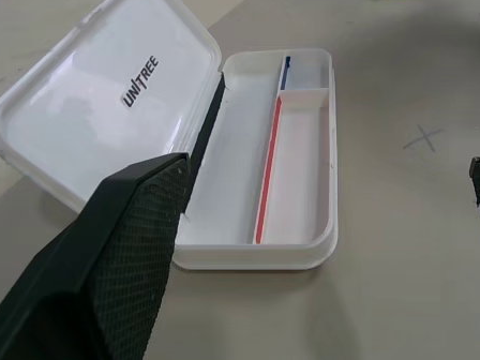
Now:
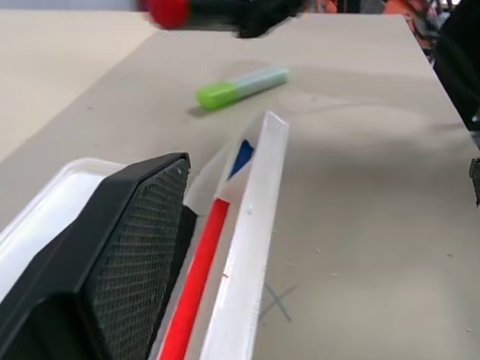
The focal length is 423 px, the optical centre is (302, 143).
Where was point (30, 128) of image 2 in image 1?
[231, 1]
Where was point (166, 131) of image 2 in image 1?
[343, 10]
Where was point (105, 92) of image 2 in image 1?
out of view
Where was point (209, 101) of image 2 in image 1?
out of view
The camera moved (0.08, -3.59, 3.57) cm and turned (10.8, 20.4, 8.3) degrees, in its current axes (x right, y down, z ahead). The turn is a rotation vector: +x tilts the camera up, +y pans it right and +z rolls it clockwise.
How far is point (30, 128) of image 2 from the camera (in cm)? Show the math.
Same point in image 1: (231, 1)
Lens distortion: too large to triangulate
Depth by eye ≈ 41.3 cm
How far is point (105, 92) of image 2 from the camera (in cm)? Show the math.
Same point in image 1: out of view, so can't triangulate
Depth by eye ≈ 48.3 cm
